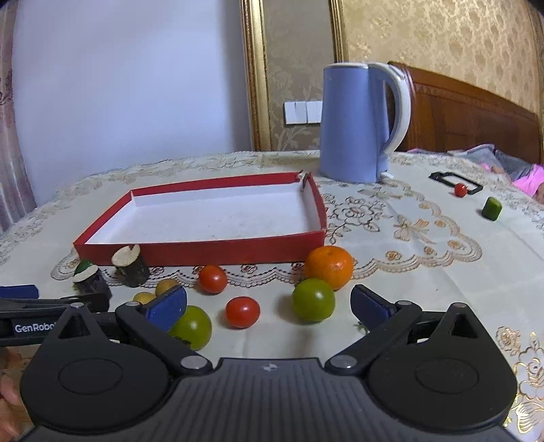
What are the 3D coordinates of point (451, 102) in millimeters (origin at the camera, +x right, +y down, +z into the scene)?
(917, -619, 920)

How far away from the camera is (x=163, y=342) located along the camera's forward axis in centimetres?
6.4

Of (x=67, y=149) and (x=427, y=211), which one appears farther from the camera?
(x=67, y=149)

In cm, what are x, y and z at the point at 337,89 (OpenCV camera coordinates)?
(12.4, -24.8, 40.3)

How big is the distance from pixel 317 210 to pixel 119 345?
0.28m

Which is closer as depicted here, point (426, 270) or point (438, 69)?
point (426, 270)

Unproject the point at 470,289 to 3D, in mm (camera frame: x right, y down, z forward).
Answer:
(200, 63, 189)

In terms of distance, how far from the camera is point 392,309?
89mm

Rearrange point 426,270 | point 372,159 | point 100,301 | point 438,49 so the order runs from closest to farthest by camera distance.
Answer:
1. point 100,301
2. point 426,270
3. point 372,159
4. point 438,49

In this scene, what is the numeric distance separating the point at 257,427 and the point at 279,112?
98.6 cm

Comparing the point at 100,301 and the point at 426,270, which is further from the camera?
the point at 426,270

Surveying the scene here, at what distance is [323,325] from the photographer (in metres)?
0.19

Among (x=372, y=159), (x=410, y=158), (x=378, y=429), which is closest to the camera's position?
(x=378, y=429)

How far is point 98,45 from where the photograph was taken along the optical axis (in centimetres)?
70.8

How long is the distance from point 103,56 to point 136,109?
1.078 ft

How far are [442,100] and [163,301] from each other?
4.480 ft

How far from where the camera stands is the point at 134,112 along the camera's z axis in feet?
2.90

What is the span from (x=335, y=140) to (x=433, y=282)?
0.32 meters

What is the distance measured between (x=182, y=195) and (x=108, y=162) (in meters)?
0.81

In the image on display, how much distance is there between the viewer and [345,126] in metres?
0.42

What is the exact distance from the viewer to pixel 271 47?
78.9 centimetres

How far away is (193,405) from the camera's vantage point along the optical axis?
0.04m

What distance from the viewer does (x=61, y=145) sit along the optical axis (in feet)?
2.81
